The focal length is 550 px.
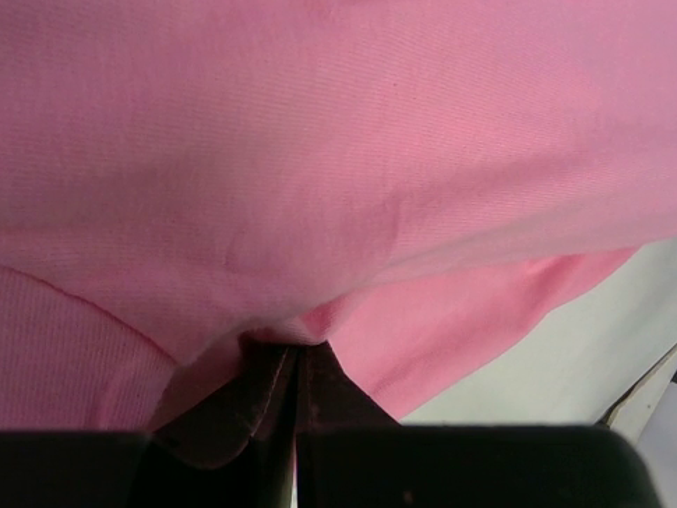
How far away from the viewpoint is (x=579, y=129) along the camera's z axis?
185 mm

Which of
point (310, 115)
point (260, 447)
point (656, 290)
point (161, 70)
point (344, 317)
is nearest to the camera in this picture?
point (260, 447)

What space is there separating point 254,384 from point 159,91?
5.4cm

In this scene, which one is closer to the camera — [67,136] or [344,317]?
[67,136]

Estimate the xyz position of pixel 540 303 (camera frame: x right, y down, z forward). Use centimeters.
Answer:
(8.9, 2.2, 24.1)

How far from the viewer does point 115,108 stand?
87mm

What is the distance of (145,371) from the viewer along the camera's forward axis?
0.114 meters

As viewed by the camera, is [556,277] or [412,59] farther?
[556,277]

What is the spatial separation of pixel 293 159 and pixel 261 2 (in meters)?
0.031

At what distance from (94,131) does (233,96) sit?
0.027 m

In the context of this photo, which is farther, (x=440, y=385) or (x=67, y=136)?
(x=440, y=385)

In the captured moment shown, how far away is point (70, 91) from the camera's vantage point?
0.270 feet

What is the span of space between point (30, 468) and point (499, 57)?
0.498 ft

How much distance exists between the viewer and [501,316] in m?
0.228

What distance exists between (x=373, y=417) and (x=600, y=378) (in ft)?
1.339

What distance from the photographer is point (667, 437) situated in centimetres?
71.2

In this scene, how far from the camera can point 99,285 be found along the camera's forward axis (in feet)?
0.331

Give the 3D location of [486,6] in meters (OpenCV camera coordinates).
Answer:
(0.038, -0.064, 0.145)

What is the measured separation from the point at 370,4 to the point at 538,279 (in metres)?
0.160

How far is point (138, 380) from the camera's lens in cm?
11.4

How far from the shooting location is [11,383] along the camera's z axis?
0.095 metres

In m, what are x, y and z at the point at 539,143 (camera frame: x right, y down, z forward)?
(0.063, -0.035, 0.174)

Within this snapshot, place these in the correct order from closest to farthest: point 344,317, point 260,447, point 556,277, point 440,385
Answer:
point 260,447
point 344,317
point 440,385
point 556,277
